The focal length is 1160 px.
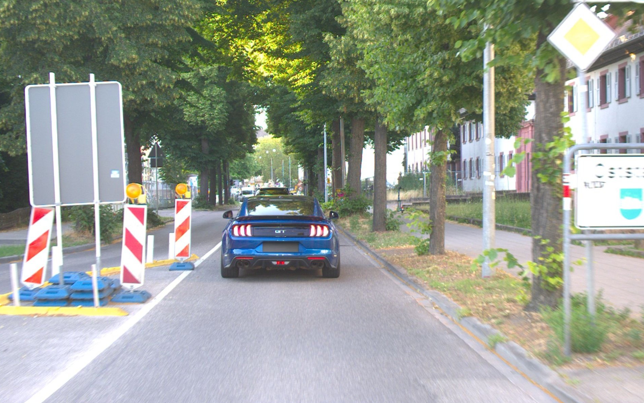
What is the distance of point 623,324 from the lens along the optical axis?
11.3 meters

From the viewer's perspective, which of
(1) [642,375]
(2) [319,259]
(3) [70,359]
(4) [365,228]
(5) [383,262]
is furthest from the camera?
(4) [365,228]

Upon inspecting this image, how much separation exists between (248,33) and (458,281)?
112 ft

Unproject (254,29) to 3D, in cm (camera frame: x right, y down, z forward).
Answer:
(-289, -732, 4977)

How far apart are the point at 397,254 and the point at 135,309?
983cm

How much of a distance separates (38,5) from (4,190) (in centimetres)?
1817

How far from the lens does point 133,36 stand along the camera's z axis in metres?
32.6

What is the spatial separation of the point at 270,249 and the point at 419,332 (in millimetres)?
5820

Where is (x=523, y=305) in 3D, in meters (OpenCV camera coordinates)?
(2.30, 1.18, 13.26)

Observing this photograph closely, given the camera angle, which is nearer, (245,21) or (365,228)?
(365,228)

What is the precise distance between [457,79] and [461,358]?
10.3 metres

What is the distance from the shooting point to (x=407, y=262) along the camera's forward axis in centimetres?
2112

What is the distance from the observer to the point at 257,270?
710 inches

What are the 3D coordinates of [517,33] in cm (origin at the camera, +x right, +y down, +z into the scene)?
(176, -150, 1046)

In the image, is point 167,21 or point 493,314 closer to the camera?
point 493,314

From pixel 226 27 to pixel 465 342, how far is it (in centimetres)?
4009

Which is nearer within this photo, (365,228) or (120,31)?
(120,31)

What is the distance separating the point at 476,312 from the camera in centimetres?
1272

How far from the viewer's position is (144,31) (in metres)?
39.2

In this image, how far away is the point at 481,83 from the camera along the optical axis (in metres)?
20.1

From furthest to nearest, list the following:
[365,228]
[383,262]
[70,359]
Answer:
[365,228] > [383,262] > [70,359]

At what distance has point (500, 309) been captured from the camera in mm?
12948

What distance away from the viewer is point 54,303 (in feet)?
47.9
